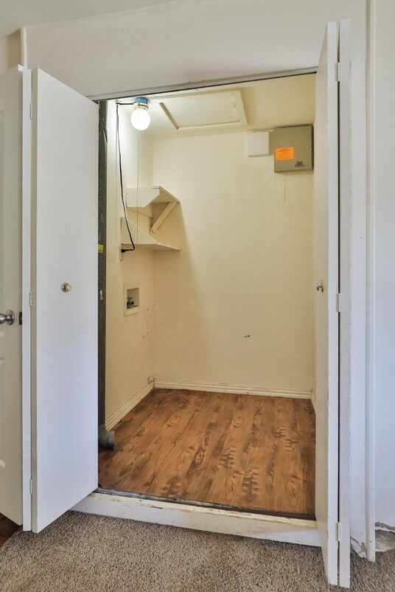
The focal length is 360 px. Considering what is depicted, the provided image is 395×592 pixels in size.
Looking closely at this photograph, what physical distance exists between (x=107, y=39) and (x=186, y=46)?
411 millimetres

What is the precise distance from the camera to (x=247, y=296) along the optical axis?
3.41 metres

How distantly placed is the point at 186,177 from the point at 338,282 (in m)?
2.54

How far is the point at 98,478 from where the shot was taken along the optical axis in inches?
75.2

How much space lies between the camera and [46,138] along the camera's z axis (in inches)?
57.6

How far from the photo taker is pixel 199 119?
3034 mm

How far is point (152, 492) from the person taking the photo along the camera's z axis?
71.7 inches

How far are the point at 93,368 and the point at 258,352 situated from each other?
1.97 metres

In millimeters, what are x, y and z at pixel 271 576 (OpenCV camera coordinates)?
(283, 1071, 1378)

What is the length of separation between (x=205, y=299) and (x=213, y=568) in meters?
2.33

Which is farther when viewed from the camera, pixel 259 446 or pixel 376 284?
pixel 259 446

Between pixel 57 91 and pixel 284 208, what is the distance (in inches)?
89.3

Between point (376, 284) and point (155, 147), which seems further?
point (155, 147)

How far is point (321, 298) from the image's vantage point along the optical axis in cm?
145

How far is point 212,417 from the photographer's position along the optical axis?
113 inches

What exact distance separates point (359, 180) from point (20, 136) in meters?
1.41

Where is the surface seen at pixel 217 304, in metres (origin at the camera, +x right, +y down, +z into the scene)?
(0.20, 0.08, 3.48)

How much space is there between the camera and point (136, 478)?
6.45ft

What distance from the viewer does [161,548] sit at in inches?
59.8

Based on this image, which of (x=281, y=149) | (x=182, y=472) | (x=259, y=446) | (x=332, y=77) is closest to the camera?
(x=332, y=77)

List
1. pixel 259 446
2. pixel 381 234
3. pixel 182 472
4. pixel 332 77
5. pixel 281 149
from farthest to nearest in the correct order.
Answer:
pixel 281 149 > pixel 259 446 > pixel 182 472 > pixel 381 234 > pixel 332 77

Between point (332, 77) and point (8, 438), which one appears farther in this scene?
point (8, 438)

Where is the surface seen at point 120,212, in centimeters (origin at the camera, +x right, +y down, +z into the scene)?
(-59, -64, 275)
